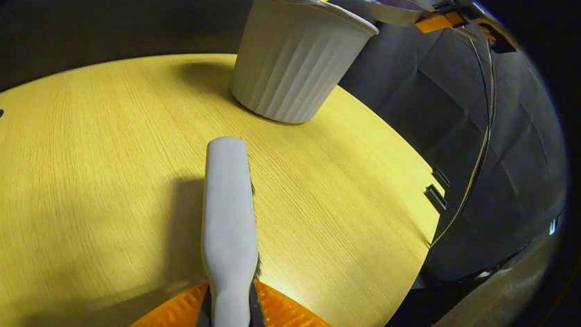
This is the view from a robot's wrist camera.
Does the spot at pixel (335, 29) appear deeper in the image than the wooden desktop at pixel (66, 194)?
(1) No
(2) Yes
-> 2
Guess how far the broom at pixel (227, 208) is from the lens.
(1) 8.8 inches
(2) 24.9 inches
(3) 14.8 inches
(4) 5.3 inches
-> 4
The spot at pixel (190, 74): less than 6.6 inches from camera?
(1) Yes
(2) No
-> 2
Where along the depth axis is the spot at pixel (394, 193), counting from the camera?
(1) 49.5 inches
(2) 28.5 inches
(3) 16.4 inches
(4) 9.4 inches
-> 3
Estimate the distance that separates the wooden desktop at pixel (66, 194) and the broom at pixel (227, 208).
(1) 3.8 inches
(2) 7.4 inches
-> 2
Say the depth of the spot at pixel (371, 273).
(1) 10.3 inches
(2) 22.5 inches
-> 1
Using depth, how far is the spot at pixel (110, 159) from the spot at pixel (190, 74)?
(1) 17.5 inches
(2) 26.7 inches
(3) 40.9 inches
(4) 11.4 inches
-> 4
